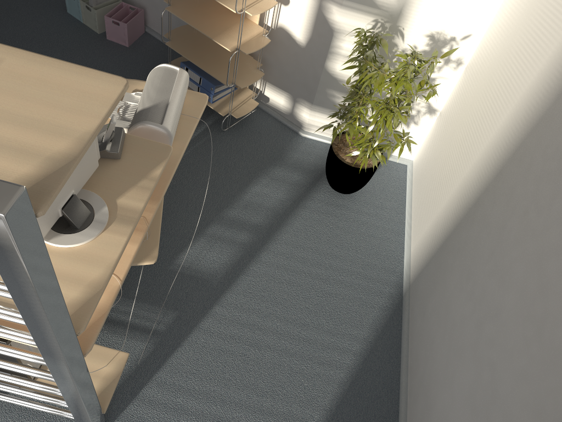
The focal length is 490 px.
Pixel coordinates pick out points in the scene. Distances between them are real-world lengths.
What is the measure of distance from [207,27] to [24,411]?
7.39ft

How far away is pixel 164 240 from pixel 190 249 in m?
0.15

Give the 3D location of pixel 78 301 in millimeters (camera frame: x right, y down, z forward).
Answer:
(-618, 275, 1484)

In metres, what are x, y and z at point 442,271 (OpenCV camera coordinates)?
(0.79, 0.30, 2.38)

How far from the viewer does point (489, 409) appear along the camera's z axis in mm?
1642

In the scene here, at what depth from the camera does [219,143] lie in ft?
10.7

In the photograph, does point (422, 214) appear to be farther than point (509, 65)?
Yes

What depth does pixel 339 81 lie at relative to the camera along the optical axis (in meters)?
3.10

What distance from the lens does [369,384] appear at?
7.94 feet

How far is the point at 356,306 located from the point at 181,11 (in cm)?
206

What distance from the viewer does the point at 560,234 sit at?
151cm

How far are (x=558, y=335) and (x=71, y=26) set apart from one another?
3817 millimetres

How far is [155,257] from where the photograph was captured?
7.62ft

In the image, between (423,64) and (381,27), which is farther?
(381,27)

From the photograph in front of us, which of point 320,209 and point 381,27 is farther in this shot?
point 320,209

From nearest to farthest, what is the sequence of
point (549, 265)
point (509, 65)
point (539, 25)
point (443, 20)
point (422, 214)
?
point (549, 265) → point (539, 25) → point (509, 65) → point (443, 20) → point (422, 214)

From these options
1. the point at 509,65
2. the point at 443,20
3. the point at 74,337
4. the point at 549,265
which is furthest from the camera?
the point at 443,20

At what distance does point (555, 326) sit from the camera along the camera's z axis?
1.42m

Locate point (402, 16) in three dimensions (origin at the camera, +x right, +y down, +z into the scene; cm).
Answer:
(67, -108, 271)

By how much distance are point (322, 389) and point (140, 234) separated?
3.89ft

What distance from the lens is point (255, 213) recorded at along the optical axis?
2.95m

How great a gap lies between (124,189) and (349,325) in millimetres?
1429

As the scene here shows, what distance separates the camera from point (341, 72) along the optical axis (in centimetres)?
305
